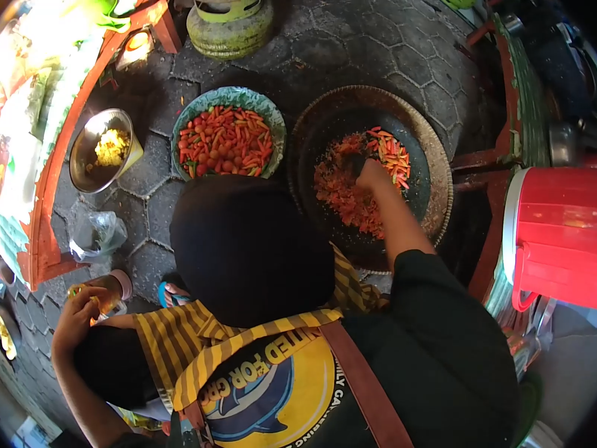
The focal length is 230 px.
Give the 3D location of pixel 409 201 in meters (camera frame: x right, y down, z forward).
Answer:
(0.336, -0.070, 0.636)

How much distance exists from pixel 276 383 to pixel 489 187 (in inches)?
30.44

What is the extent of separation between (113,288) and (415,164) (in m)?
0.947

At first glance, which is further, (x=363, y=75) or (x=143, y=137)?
(x=363, y=75)

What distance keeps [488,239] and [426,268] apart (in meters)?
0.400

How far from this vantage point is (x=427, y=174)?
605mm

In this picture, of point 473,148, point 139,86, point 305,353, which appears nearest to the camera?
point 305,353

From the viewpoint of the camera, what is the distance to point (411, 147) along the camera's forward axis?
590 mm

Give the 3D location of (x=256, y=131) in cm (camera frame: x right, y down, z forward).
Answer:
(-11.4, -25.1, 58.3)

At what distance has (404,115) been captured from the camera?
2.208 ft

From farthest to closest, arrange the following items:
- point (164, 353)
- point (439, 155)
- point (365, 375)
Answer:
1. point (439, 155)
2. point (164, 353)
3. point (365, 375)

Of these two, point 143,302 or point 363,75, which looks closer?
point 143,302

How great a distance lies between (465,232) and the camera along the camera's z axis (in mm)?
783

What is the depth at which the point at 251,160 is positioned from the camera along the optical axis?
1.852 feet

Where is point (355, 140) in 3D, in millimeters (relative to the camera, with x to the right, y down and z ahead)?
(159, -233, 595)

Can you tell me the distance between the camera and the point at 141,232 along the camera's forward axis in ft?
1.869

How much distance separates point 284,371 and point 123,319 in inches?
12.15

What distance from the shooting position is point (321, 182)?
1.902 ft

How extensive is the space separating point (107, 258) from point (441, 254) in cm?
126.2

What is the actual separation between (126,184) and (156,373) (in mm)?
562

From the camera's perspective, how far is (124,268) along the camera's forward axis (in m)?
0.568

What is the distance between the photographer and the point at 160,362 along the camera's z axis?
26.4 cm

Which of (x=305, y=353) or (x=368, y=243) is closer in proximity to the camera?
(x=305, y=353)
